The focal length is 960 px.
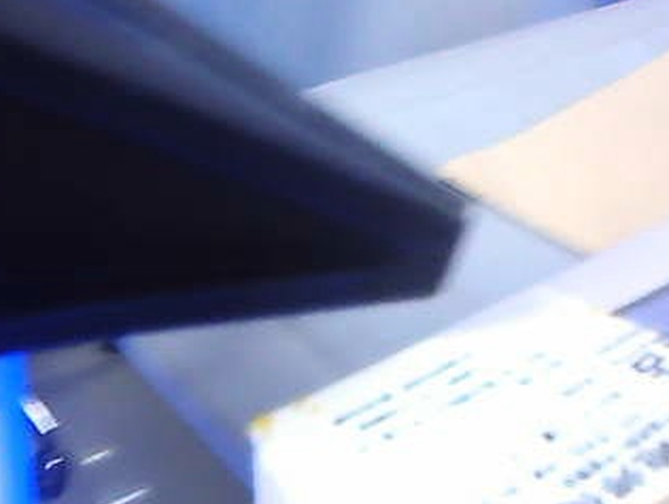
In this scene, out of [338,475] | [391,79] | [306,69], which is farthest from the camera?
[306,69]

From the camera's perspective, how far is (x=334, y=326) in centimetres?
20.3

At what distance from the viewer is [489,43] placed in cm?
33.9

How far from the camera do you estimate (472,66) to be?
1.056ft

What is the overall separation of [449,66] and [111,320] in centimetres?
23.8

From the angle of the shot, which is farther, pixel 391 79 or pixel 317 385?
pixel 391 79

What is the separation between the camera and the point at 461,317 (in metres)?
0.21

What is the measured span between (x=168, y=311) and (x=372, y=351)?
10.0 centimetres

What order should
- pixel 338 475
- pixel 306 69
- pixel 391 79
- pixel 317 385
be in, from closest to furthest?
1. pixel 338 475
2. pixel 317 385
3. pixel 391 79
4. pixel 306 69

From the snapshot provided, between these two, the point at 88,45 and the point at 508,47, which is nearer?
the point at 88,45

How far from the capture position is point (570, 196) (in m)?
0.26

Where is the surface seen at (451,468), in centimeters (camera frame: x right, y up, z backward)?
(1.1, -2.0, -8.8)

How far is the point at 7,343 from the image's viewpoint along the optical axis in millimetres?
99

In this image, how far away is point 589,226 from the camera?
246 millimetres

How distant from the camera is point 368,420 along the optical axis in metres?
0.09

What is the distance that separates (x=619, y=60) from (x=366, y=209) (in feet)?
0.85

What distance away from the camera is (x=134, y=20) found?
3.91 inches

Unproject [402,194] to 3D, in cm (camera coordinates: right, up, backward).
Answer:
(0.7, 0.6, -10.2)

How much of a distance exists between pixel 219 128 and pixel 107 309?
0.89 inches

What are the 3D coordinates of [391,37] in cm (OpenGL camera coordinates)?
(3.2, 12.2, -55.6)

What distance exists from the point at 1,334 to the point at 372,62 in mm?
475

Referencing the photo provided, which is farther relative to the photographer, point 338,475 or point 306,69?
point 306,69
